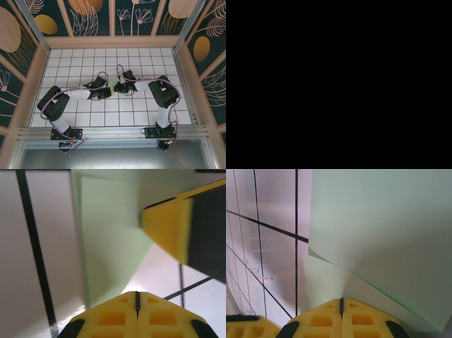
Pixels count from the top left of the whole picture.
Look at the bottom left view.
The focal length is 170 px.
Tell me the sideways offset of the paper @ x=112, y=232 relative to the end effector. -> Left 1.6 cm
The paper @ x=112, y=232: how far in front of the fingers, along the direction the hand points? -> 3.0 cm
